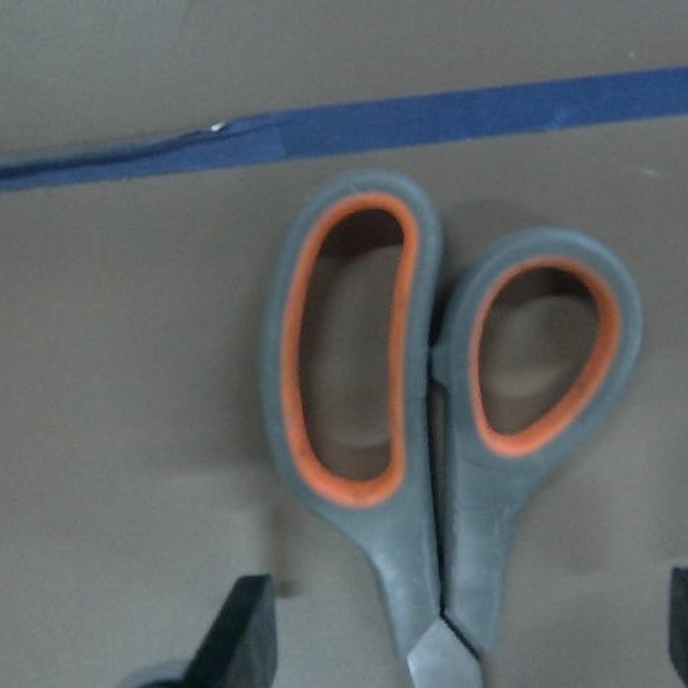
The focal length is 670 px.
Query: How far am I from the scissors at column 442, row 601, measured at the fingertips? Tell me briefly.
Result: About 0.5 inches.
